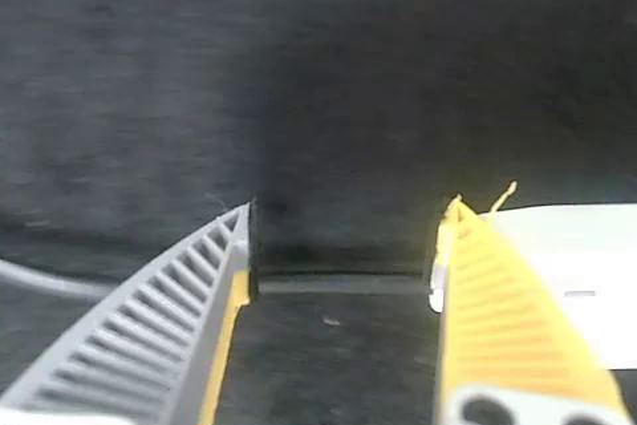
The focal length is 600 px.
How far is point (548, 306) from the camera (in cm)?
9.0
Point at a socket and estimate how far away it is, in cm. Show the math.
Position in the image: (621, 282)
Edges: (620, 205), (624, 368)
Apparent size = sqrt((624 - 620)^2 + (368 - 205)^2) = 163 px
Real size: about 3.2 cm
Distance from the camera = focal length * real size / apparent size = 600 * 3.2 / 163 = 11.8 cm
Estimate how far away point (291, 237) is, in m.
0.128
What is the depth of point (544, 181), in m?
0.125
